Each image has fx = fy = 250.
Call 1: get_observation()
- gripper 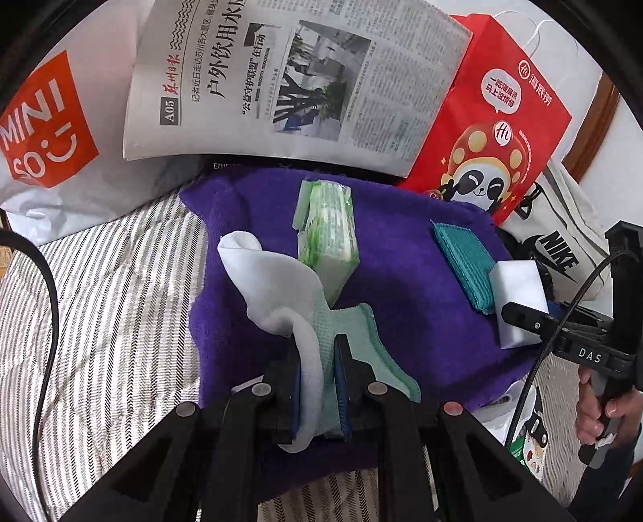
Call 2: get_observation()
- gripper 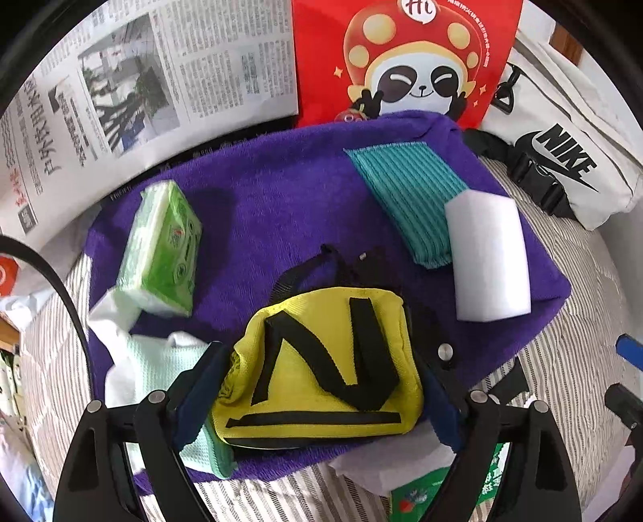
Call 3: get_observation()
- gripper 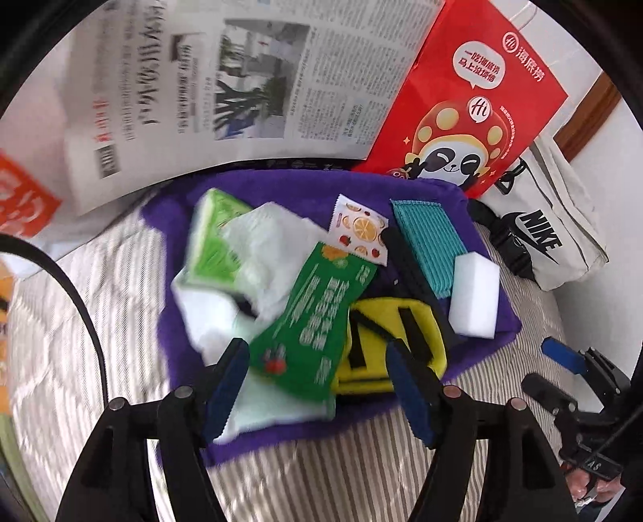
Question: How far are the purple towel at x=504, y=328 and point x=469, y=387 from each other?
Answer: Approx. 78 mm.

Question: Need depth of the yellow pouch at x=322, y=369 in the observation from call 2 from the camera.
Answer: Approx. 99 mm.

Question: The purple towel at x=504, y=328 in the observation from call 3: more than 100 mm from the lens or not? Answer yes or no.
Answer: Yes.

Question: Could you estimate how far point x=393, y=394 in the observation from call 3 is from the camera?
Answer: Approx. 152 mm.

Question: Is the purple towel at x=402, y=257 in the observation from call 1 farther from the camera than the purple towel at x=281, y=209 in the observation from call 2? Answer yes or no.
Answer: Yes.

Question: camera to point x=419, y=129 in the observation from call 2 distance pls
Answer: Approx. 189 mm.

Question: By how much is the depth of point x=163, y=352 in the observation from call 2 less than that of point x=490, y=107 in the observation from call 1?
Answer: 64 mm.

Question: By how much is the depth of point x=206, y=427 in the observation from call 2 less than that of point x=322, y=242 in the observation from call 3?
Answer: 124 mm.

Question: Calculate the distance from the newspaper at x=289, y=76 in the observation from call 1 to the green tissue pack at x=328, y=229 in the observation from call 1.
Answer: Approx. 133 mm.

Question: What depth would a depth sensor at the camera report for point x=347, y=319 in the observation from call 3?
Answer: Approx. 166 mm.

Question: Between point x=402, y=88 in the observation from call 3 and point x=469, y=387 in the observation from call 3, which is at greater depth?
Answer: Point x=469, y=387 in the observation from call 3.

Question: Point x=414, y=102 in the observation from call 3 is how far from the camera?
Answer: Approx. 176 mm.

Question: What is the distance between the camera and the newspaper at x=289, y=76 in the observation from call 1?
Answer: Approx. 143 mm.

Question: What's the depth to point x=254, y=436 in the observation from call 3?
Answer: Approx. 139 mm.

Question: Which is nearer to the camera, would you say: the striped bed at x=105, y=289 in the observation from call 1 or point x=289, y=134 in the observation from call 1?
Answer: The striped bed at x=105, y=289 in the observation from call 1.

